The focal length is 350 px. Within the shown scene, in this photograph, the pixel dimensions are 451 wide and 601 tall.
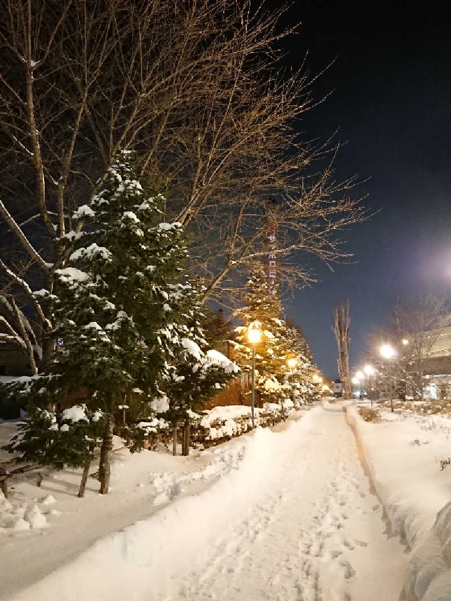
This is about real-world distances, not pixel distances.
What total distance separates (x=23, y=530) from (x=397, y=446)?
9175mm

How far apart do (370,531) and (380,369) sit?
32.0 meters

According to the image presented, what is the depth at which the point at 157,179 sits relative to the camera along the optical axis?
7.55 metres

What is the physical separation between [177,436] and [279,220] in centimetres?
699

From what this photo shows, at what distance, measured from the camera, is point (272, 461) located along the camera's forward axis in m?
9.59

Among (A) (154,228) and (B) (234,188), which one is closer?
(A) (154,228)

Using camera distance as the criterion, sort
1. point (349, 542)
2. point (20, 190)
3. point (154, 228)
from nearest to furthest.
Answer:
point (349, 542), point (154, 228), point (20, 190)

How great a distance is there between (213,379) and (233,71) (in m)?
7.59

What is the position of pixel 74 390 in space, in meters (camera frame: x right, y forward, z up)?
(-2.51, 5.85, -1.50)

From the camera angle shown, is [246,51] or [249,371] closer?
[246,51]

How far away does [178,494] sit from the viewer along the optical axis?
5.59 metres

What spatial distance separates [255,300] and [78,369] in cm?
1728

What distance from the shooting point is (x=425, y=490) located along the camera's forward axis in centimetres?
534

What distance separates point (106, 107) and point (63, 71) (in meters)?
1.69

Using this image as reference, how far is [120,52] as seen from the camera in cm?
819

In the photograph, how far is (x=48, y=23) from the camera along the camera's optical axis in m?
7.41

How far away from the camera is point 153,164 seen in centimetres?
990

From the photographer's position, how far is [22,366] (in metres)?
23.4

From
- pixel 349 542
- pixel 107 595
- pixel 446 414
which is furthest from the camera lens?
pixel 446 414

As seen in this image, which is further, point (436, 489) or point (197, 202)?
point (197, 202)

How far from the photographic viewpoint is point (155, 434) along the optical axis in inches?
319

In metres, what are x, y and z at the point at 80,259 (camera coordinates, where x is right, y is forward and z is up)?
(-2.38, 5.76, 0.68)

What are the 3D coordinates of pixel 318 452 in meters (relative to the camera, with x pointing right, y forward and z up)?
(3.02, 11.37, -4.92)
